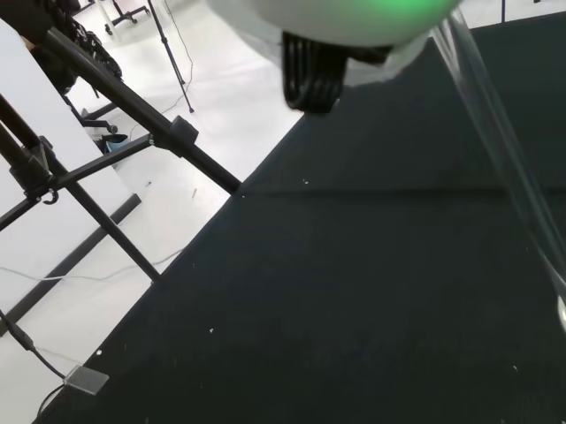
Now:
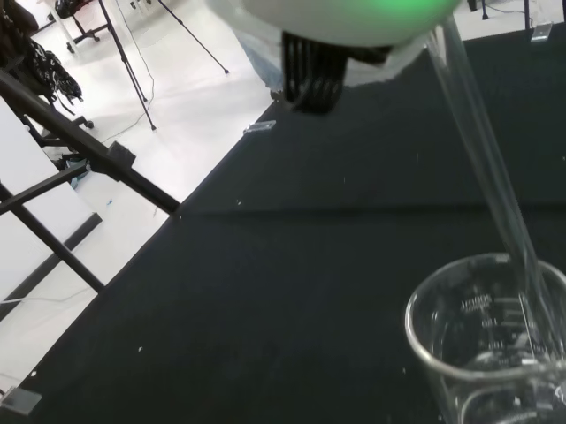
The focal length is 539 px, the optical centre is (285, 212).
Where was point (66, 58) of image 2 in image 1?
[105, 40]
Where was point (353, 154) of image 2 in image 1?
[431, 132]
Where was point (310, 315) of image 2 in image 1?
[399, 303]
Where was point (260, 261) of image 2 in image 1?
[335, 243]
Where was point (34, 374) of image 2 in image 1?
[99, 353]
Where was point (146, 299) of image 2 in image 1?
[213, 280]
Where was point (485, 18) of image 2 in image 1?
[536, 1]
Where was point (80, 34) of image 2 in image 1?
[118, 15]
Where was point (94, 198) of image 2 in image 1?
[133, 179]
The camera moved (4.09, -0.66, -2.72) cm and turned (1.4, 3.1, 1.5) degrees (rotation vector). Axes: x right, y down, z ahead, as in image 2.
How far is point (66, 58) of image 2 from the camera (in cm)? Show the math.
In image 1: (105, 40)
Lens distortion: small
Corrected for the turn = (105, 40) rotated by (-1.4, -3.1, -1.5) degrees = (69, 56)
Shift in x = 69 - 66 = 3 px, too small to triangulate
Depth by eye ≈ 625.8 cm
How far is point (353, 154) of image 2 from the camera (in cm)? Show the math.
In image 1: (431, 132)
Lens distortion: small
Corrected for the turn = (431, 132) rotated by (-1.4, -3.1, -1.5) degrees = (398, 143)
Shift in x = 398 - 353 = 45 px
Pixels from centre = 398 - 285 = 113 px
Depth = (focal length × move right - pixels from centre × move ahead) / shift = (539 × 4.09 - 113 × (-2.72)) / 45 = (2204.51 - (-307.36)) / 45 = 2511.87 / 45 = 55.8 cm
